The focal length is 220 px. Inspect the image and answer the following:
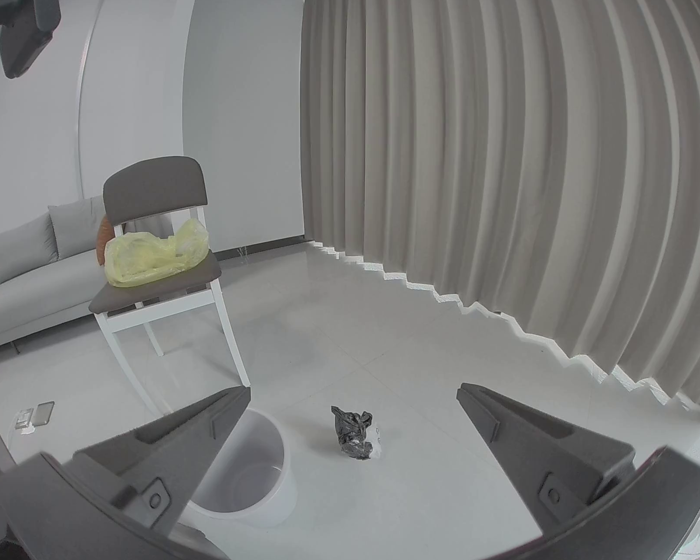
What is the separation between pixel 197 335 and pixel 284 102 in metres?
2.178

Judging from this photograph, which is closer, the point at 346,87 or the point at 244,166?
the point at 346,87

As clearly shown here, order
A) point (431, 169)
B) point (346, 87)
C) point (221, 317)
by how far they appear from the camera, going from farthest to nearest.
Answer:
1. point (346, 87)
2. point (431, 169)
3. point (221, 317)

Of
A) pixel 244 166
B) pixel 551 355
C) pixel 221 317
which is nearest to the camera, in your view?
pixel 221 317

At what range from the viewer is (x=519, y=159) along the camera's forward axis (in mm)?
755

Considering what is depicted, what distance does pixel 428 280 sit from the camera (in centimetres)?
138.9

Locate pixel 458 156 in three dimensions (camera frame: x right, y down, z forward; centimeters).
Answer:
(53.4, -60.8, 95.8)

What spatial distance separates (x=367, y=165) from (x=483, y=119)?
0.843 meters

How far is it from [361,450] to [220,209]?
6.895ft

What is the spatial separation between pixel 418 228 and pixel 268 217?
1503 mm

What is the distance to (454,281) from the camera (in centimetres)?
122.7

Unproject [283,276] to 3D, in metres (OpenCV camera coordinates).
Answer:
(-0.490, -0.025, 1.621)

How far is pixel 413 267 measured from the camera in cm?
139.7

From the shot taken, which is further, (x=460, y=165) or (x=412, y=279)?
(x=412, y=279)

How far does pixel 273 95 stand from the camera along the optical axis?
1.714 metres

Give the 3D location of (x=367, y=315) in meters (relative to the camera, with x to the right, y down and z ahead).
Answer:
(0.092, 0.180, 1.157)

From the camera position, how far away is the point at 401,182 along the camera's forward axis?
4.341ft

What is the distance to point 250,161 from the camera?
184.1cm

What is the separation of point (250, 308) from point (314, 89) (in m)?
2.000

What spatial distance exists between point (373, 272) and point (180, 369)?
4.384 feet

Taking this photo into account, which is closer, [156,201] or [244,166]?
[156,201]

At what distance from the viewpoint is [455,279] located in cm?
122.2

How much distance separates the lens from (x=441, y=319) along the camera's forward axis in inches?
43.10
